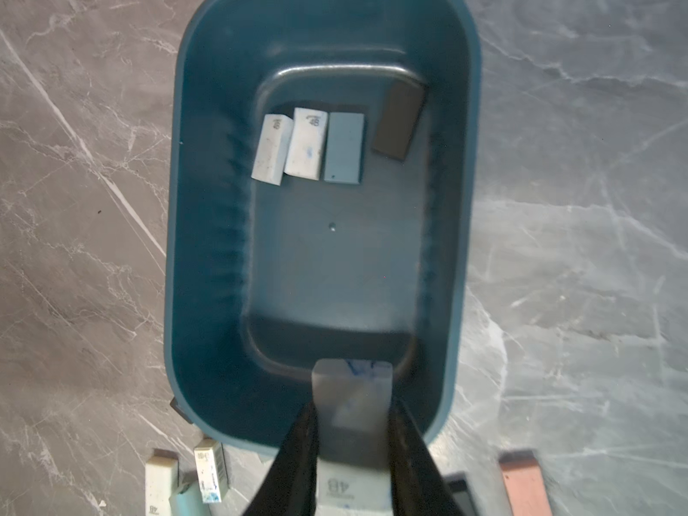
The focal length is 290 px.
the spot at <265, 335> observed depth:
22.9 cm
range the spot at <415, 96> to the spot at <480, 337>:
16.2 cm
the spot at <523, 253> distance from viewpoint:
19.5 cm
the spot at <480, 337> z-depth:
20.3 cm
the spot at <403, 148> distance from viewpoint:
19.3 cm
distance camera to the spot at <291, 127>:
20.4 cm
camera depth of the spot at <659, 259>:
17.9 cm
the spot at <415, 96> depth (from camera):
19.0 cm
